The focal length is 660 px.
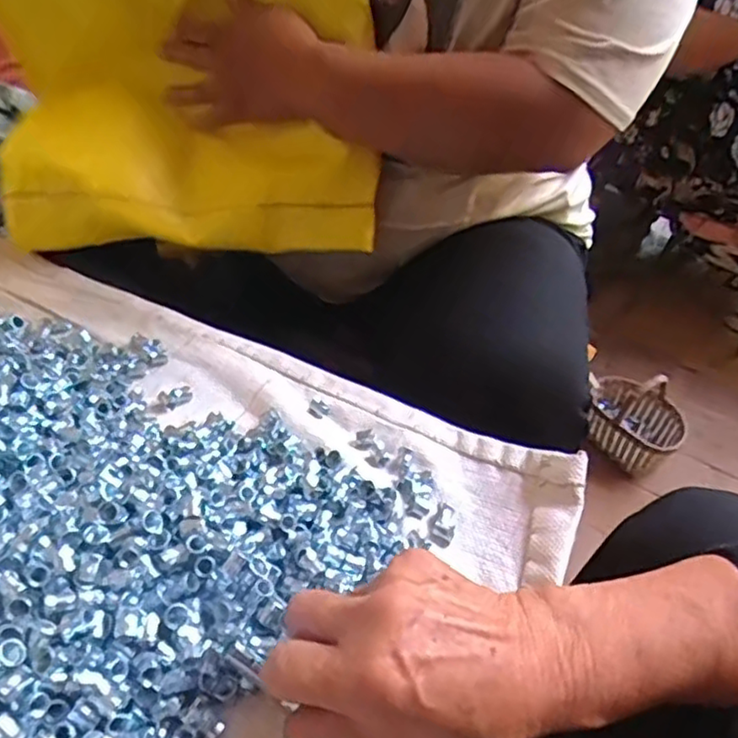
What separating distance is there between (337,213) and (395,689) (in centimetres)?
44.1

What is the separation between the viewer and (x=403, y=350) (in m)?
0.794

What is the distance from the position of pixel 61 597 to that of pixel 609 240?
1384mm

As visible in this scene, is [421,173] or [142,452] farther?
[421,173]

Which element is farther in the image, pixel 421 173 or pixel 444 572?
pixel 421 173

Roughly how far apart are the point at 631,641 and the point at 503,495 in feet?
0.456

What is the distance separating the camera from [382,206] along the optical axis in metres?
0.630

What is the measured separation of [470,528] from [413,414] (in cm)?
9.6

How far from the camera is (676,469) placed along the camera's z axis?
1052 millimetres

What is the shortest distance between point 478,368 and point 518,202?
0.230m

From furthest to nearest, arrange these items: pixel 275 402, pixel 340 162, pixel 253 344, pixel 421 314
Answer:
pixel 421 314 → pixel 340 162 → pixel 253 344 → pixel 275 402

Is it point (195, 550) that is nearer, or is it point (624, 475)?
point (195, 550)

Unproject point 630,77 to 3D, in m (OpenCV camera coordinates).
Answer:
(0.213, -0.237, 0.540)

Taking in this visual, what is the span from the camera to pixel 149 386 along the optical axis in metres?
0.486

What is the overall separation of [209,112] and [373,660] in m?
0.514

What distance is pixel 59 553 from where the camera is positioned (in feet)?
1.027

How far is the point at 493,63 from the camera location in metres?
0.534

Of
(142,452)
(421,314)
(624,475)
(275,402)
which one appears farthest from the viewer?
(624,475)

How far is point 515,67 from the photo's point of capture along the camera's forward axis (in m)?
0.533

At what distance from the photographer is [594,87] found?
0.532m

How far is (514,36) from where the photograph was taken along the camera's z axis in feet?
1.847

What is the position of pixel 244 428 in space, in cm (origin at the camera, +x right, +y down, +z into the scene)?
(-8.5, 4.1, 45.3)

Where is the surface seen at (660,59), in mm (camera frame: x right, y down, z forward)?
(239, -254, 546)
